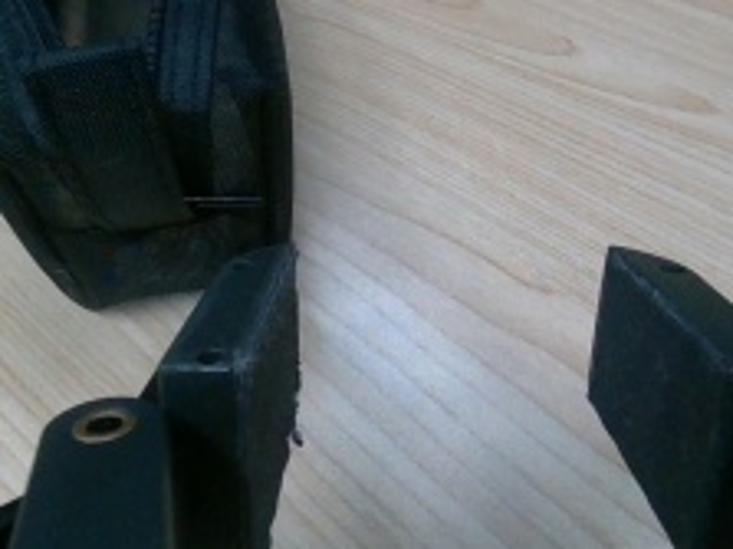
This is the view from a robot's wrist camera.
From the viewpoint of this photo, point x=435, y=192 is 0.205 m away.
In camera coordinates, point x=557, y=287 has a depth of 0.183 m.
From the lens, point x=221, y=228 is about 0.165 m away.
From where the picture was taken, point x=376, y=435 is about 0.160 m away.
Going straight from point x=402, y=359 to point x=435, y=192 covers 0.056 m.
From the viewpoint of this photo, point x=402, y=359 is 0.171 m away.
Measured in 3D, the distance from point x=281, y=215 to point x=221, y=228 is 0.015 m.
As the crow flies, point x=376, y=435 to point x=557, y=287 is 0.061 m.
